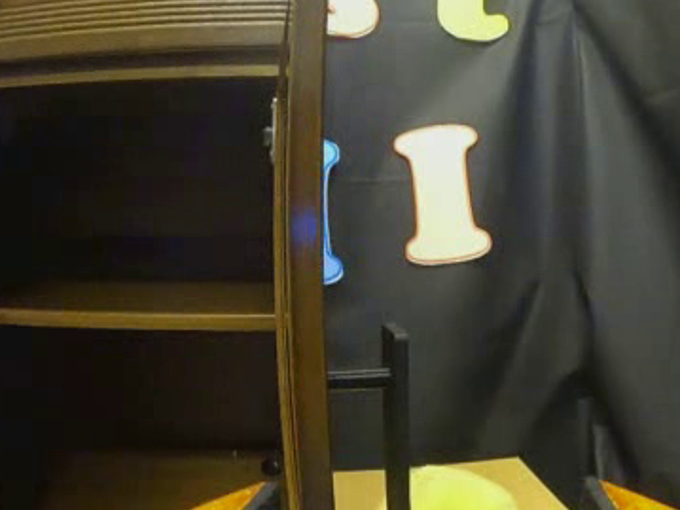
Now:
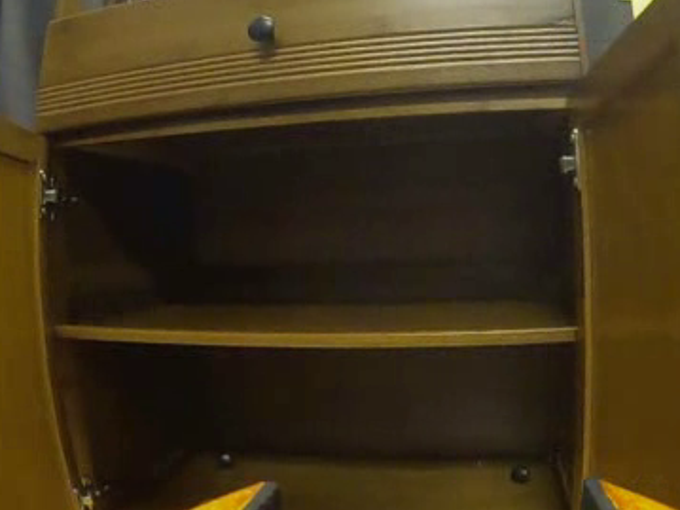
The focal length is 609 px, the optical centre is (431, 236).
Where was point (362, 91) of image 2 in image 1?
[68, 56]
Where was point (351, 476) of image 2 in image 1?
[102, 465]
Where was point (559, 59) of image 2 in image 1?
[267, 24]
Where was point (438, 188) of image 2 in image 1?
[191, 164]
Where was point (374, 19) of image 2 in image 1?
out of view
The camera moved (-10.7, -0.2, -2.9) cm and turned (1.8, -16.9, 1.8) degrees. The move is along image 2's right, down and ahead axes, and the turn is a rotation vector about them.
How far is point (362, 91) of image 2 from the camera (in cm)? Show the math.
Same point in image 1: (68, 56)
Lens distortion: too large to triangulate
Estimated depth ≈ 52.3 cm
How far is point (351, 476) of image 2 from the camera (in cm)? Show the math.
Same point in image 1: (102, 465)
Lens distortion: too large to triangulate
Estimated depth ≈ 84.4 cm
